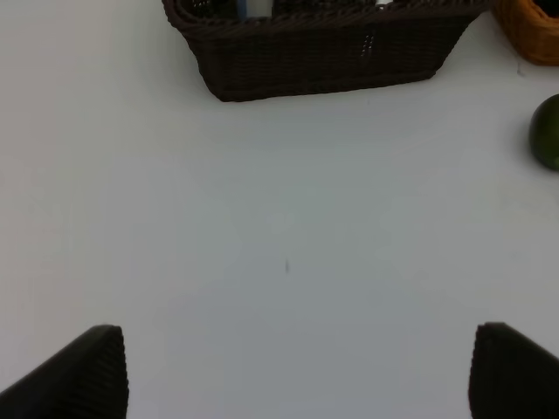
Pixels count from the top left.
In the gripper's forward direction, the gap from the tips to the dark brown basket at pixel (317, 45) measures 39.9 cm.
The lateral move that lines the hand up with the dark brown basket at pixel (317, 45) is 2.9 cm to the right.
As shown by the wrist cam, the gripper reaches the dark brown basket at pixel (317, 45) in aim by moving up.
